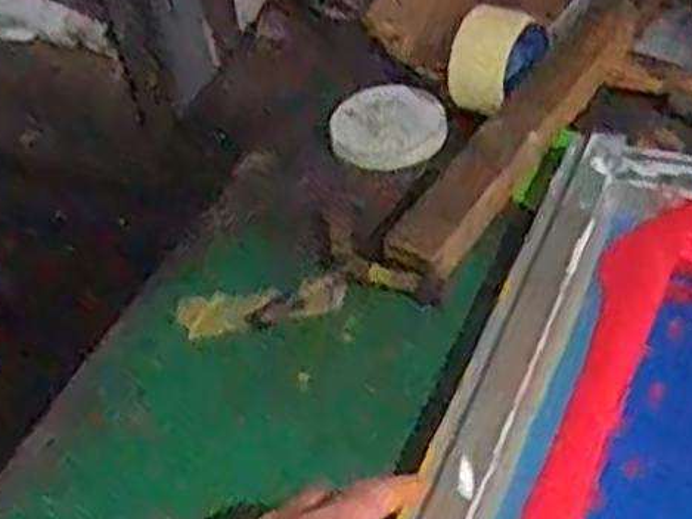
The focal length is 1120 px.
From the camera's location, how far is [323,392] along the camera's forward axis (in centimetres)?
72.9

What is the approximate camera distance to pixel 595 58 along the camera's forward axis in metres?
0.90

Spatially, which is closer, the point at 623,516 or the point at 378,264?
the point at 623,516

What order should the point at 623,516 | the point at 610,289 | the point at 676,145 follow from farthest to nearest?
the point at 676,145
the point at 610,289
the point at 623,516

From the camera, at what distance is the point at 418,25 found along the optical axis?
1.02 meters

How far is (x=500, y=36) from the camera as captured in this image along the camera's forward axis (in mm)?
868

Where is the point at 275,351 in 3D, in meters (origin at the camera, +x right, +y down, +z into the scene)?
(-0.047, 0.062, 0.757)

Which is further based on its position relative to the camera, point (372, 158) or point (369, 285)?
point (372, 158)

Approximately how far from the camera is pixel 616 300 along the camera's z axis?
734 millimetres

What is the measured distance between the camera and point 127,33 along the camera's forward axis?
169.2cm

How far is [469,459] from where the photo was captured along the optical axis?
0.63 metres

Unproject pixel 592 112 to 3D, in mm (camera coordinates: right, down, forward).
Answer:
(194, -115, 873)

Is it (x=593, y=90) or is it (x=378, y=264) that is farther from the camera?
(x=593, y=90)

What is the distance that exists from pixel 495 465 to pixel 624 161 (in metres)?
0.29

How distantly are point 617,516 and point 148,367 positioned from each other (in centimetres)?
31.4

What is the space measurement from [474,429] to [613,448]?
84 millimetres

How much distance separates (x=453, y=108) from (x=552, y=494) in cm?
39.5

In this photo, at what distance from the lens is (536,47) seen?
93.0 centimetres

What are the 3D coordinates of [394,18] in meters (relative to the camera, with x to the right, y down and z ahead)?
(0.045, -0.221, 1.029)

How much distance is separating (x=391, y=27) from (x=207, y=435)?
1.534 ft

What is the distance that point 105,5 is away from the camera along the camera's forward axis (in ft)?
5.50

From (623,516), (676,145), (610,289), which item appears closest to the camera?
(623,516)

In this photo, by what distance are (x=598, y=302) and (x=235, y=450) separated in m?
0.26
